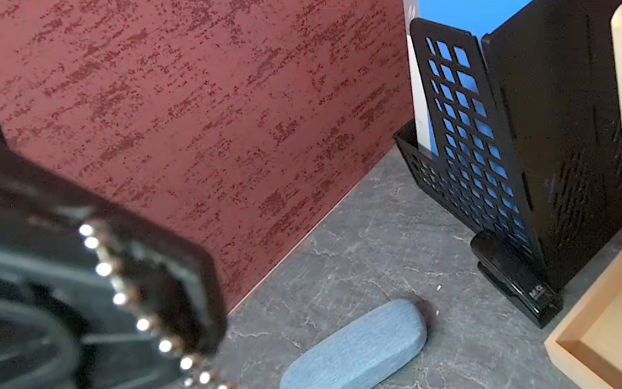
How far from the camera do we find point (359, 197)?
2.212 feet

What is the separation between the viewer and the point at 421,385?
0.43m

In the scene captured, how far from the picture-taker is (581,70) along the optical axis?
0.29 m

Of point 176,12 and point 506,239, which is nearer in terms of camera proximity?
point 506,239

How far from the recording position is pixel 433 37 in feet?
1.01

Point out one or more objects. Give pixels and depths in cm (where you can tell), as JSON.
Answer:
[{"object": "black mesh file rack", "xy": [595, 101]}, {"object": "black stapler", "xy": [516, 279], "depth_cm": 39.6}]

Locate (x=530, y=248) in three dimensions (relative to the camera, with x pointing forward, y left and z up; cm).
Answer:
(38.6, -20.3, -4.8)

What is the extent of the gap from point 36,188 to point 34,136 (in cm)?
54.6

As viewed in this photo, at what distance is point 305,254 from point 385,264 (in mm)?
134

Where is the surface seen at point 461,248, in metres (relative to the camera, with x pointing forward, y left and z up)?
(0.509, -0.178, -0.059)

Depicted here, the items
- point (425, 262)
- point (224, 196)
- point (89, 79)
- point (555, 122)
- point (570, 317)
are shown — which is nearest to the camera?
point (555, 122)

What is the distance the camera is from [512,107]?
27.9cm

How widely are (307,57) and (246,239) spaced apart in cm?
26.3

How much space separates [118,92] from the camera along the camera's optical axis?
1.903 feet

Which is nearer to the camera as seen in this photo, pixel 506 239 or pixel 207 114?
pixel 506 239

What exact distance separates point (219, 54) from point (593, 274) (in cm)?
50.2

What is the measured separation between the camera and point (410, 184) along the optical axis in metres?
0.63

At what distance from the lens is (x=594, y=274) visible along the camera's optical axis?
394 mm
